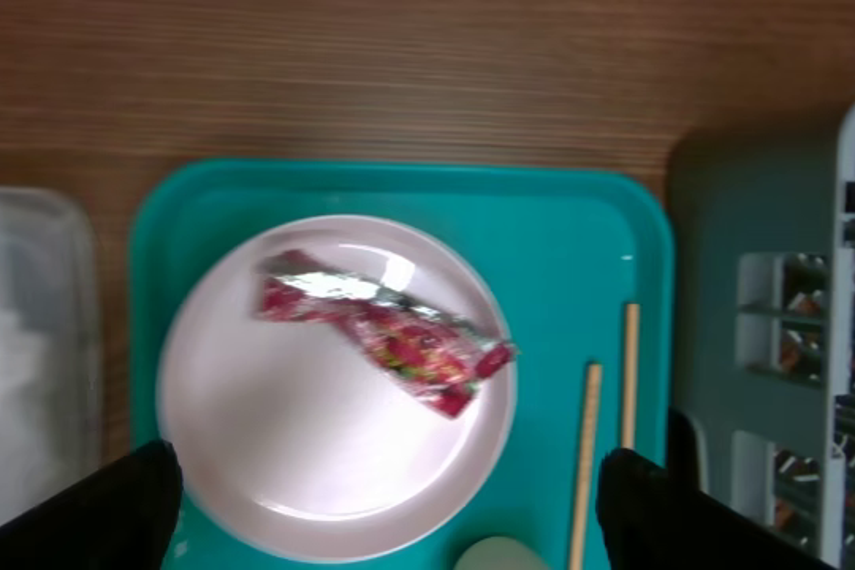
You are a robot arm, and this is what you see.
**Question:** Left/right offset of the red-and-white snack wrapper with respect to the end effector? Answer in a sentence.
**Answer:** In the left-right direction, the red-and-white snack wrapper is displaced from the claw by 0.017 metres right.

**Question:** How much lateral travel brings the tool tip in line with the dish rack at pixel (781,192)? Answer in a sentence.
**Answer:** Compared with the fingertips, the dish rack at pixel (781,192) sits off to the side by 0.191 metres right.

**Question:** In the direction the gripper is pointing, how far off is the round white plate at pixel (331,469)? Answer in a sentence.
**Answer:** Depth-wise, along the approach, the round white plate lies in front of the fingers by 0.149 metres.

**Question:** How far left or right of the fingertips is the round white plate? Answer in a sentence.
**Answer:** For the fingers to line up with the round white plate, the hand should shift 0.034 metres left.

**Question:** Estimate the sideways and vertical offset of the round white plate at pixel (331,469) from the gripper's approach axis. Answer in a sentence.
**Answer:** It's 0.034 metres left and 0.152 metres down in the gripper's frame.

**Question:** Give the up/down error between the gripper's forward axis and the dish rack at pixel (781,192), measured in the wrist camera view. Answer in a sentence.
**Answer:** For the arm to point straight at the dish rack at pixel (781,192), its up/down shift in the gripper's own frame is 0.005 metres up.

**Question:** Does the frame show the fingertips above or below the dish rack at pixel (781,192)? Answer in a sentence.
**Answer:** In the frame, the fingertips are below the dish rack at pixel (781,192).

